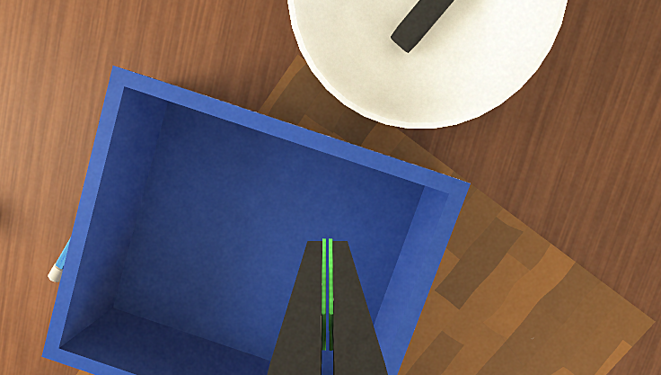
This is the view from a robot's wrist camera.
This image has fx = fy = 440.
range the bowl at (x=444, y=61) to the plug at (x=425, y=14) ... 3cm
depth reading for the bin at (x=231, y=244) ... 28cm
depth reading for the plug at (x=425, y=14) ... 25cm
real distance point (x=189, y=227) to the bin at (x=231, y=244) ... 3cm
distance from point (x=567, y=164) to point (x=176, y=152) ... 24cm
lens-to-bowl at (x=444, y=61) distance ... 26cm
